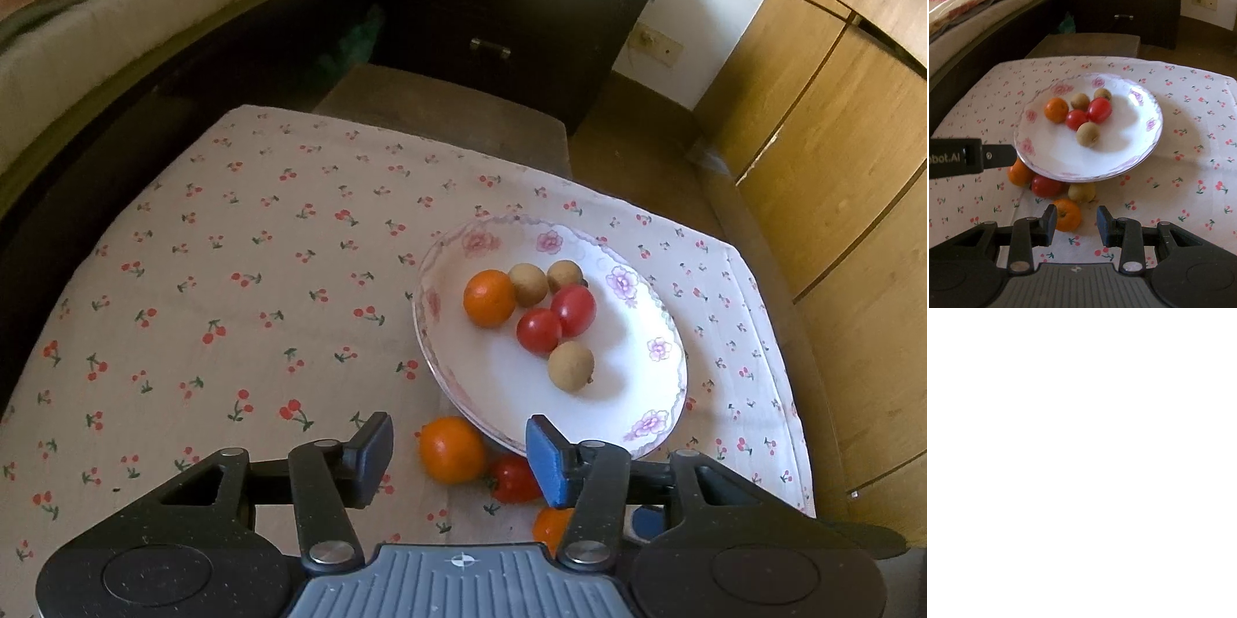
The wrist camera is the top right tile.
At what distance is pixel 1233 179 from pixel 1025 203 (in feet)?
0.844

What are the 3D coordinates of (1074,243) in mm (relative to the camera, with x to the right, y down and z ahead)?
(-8, 91, 179)

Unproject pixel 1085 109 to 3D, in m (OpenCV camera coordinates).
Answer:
(0.004, -0.061, 0.260)

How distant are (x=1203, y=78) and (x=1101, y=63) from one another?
0.655ft

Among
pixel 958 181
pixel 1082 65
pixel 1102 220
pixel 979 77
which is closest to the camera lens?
pixel 1102 220

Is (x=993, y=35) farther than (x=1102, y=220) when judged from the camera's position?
Yes

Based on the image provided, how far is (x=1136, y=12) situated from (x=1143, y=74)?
2.266 ft

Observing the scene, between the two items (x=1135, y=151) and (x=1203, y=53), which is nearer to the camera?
(x=1135, y=151)

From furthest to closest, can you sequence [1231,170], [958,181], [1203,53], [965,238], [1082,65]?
1. [1203,53]
2. [1082,65]
3. [958,181]
4. [1231,170]
5. [965,238]

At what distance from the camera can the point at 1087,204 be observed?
0.201 metres

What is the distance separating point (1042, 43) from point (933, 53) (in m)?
0.299

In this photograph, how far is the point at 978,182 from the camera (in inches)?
9.18

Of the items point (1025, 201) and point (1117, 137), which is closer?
point (1025, 201)

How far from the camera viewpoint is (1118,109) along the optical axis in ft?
0.856

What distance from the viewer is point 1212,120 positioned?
237 millimetres

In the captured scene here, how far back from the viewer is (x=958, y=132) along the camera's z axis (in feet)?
0.969

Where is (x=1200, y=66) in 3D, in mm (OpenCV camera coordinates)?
(580, -437, 740)

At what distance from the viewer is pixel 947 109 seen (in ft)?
1.141

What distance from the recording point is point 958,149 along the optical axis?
0.273ft

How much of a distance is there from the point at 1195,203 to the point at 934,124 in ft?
1.579

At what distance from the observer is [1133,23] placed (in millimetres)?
771

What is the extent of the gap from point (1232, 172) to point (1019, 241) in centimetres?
24.6

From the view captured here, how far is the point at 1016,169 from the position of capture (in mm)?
204
